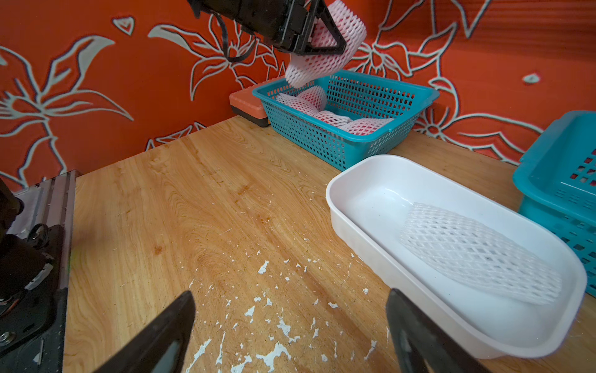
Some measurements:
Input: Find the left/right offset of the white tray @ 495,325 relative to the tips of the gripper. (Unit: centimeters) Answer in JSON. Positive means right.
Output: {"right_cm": 22.0}
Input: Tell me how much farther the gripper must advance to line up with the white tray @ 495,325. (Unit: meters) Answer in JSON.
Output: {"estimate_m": 0.076}
